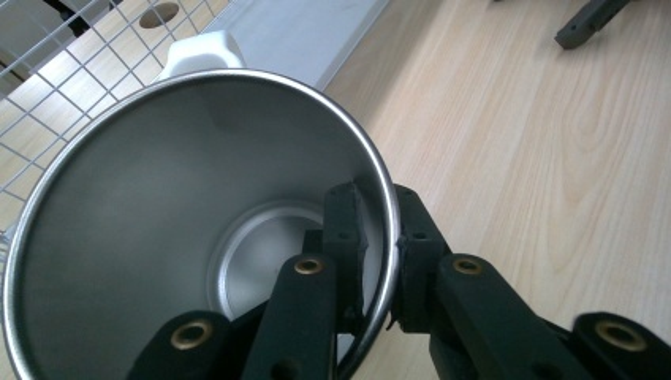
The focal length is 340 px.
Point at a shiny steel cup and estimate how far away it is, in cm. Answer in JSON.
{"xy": [173, 206], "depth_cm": 15.6}
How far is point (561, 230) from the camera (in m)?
0.186
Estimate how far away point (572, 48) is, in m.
0.244
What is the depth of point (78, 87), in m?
0.340
